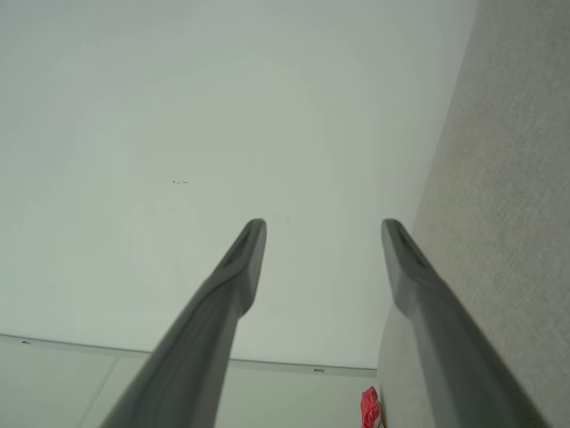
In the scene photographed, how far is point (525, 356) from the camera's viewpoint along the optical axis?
6.93 inches

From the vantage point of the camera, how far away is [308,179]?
65.4 cm

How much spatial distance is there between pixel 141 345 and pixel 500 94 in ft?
4.56

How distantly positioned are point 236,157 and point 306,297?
483 millimetres

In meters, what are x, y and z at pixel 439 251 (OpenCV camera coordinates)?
(0.184, 0.045, 0.327)

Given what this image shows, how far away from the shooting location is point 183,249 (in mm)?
848

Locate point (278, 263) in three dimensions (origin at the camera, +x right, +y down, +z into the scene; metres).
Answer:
(-0.016, 0.137, 0.825)

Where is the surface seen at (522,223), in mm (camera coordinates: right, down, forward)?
(168, 7, 185)

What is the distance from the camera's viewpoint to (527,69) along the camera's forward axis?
18.6 centimetres

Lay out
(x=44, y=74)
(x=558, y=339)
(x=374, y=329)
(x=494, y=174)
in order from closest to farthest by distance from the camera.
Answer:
(x=558, y=339) < (x=494, y=174) < (x=44, y=74) < (x=374, y=329)

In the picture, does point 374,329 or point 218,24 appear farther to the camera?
point 374,329

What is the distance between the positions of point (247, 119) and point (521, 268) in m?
0.53

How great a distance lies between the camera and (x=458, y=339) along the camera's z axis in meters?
0.06

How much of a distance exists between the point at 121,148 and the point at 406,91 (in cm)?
61.7

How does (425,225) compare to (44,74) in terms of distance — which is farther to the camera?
(44,74)

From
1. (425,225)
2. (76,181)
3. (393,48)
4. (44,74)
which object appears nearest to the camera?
(425,225)

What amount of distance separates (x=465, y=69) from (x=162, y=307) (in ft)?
3.51

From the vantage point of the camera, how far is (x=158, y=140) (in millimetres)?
658

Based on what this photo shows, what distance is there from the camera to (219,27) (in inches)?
20.06

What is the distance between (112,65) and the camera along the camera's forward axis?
0.58 metres

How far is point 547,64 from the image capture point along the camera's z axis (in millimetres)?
166

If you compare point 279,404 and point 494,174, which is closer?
point 494,174

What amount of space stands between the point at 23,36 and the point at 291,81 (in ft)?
1.68
